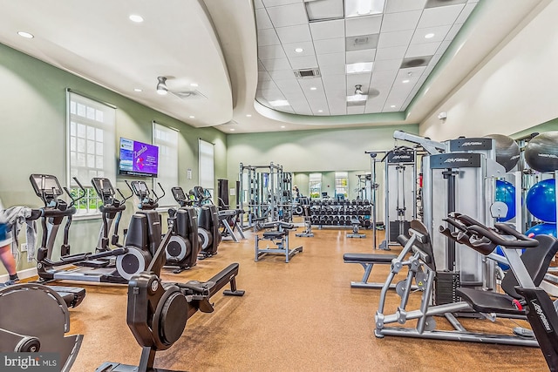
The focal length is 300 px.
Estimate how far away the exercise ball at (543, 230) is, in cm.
313.3
